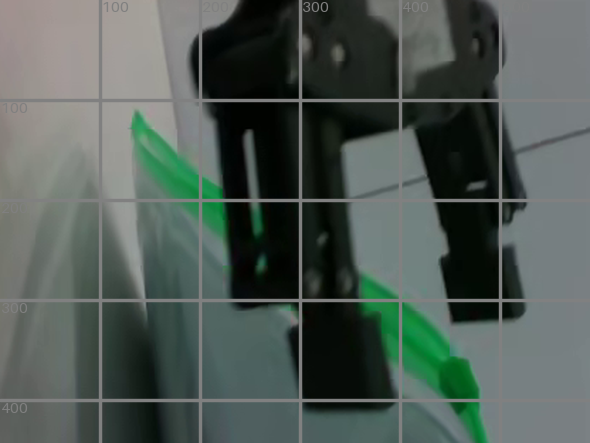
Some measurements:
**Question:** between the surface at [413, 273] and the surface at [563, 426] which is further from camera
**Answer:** I'd go with the surface at [413, 273].

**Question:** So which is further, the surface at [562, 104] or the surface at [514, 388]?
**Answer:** The surface at [562, 104], I'd say.

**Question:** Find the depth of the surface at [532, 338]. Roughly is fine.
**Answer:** The surface at [532, 338] sits about 19 in away.

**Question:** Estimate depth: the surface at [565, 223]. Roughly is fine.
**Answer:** Estimated at 21 in.

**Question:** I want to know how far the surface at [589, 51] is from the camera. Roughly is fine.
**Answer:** About 23 in from the camera.

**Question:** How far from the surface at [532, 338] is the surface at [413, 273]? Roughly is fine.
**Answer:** Around 3 in, point to point.

